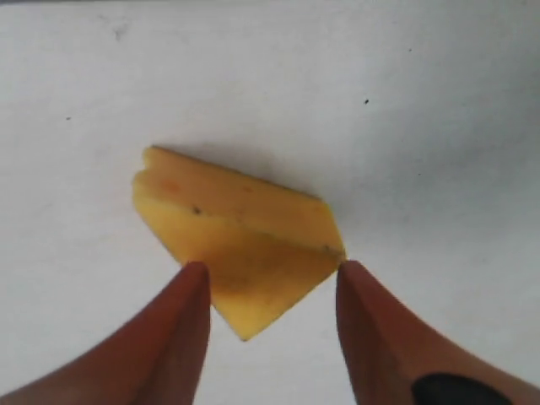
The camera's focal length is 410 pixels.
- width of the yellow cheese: 5.9 cm
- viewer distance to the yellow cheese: 12.4 cm
